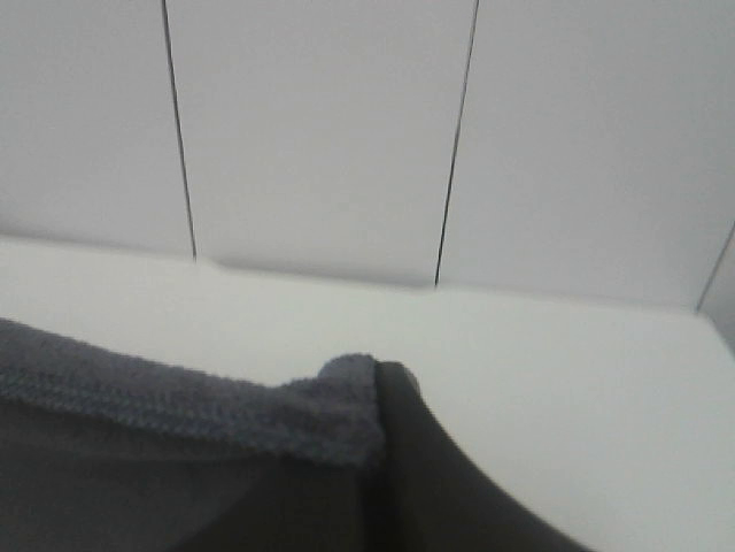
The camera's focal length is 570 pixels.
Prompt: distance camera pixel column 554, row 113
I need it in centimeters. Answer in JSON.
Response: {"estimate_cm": 58}

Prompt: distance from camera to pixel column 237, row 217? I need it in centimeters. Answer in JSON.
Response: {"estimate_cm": 70}

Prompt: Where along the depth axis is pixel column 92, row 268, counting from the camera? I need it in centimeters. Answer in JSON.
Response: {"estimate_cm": 71}

